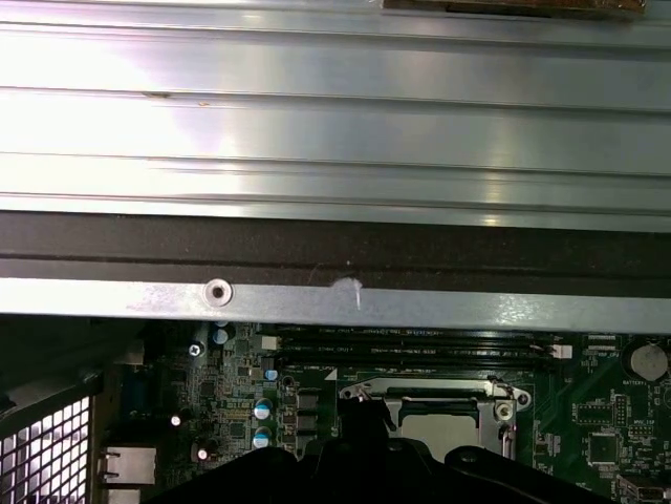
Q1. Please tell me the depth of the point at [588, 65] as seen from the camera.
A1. ~10.1 inches

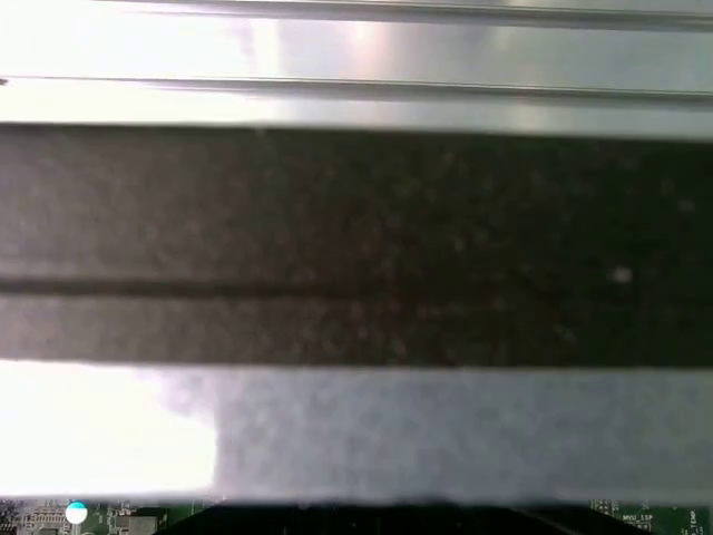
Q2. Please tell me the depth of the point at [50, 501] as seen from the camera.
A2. ~6.4 inches

